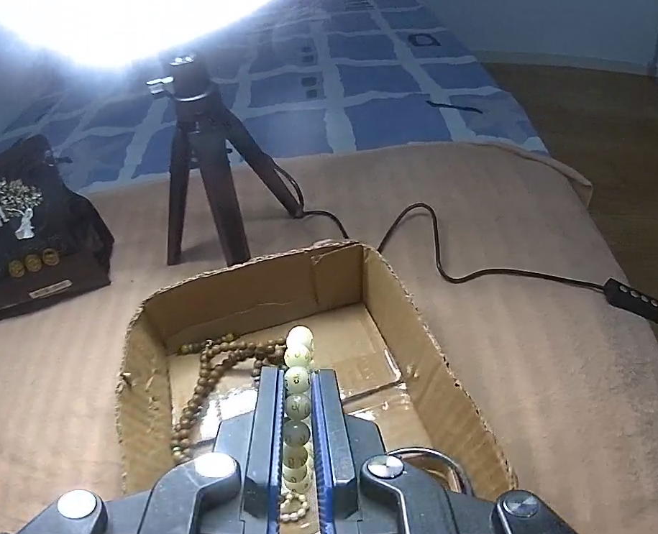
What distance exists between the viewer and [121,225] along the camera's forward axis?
0.44m

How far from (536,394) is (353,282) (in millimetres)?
156

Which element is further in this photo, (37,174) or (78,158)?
(78,158)

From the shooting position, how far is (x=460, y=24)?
1.37m

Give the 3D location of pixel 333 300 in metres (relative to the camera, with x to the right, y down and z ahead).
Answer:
(0.003, 0.025, 0.330)

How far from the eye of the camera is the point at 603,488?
0.719 feet

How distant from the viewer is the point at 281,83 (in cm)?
68.4

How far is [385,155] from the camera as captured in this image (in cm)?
48.2

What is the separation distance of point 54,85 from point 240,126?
0.94 m

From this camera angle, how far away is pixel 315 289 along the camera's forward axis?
0.32 m

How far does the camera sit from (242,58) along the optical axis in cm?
78.7

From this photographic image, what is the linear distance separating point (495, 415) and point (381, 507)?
0.23 metres

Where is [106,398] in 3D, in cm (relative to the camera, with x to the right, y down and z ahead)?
(-16.7, 10.1, 29.6)

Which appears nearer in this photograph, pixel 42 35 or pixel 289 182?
pixel 42 35

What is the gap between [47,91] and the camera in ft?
2.89

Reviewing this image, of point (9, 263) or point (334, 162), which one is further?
point (334, 162)

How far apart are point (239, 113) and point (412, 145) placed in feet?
0.91

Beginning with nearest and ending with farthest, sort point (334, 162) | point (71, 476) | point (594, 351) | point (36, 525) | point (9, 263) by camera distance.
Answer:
point (36, 525)
point (71, 476)
point (594, 351)
point (9, 263)
point (334, 162)

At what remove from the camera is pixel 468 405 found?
0.701 feet

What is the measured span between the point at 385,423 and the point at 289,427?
6.74 inches

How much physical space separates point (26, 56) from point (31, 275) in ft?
2.88

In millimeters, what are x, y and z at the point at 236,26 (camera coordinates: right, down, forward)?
(-209, -573, 928)

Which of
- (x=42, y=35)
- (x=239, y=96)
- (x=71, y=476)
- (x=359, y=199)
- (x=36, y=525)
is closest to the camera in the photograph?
(x=36, y=525)
